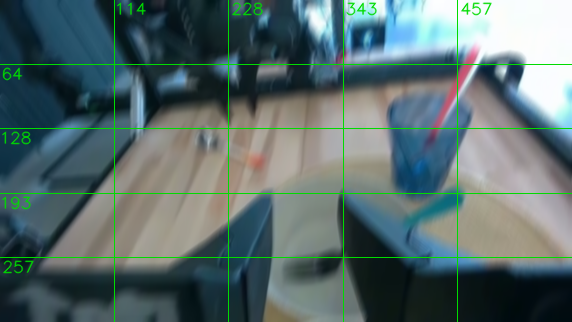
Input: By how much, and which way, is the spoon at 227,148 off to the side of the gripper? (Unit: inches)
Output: 4.6 inches to the left
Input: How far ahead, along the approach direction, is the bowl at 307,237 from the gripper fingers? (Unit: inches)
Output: ~8.2 inches
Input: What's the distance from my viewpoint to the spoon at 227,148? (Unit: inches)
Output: ~21.3 inches
